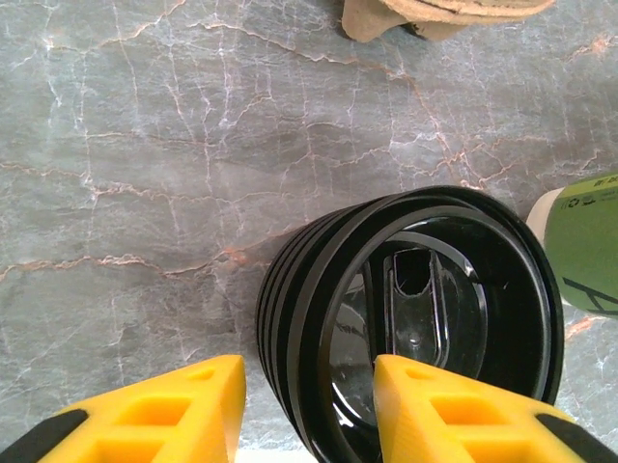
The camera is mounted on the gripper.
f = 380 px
Prompt: Does the spot at pixel (232, 224) lie farther from the camera than the spot at pixel (233, 394)?
Response: yes

Prompt: How far into the scene is the spot at pixel (220, 274), counting from the camera? Give it in millimetres.
Response: 153 millimetres

Prompt: What's the distance from my viewpoint to the spot at pixel (332, 48)? Give it in millimetres.
Response: 181 millimetres

Prompt: I'd like the distance from the camera to the spot at pixel (107, 324). Give it in millimetres.
Response: 138 millimetres

Prompt: Which of the spot at pixel (488, 76) and the spot at pixel (310, 42) is at the greater distance from the camera?
Response: the spot at pixel (488, 76)

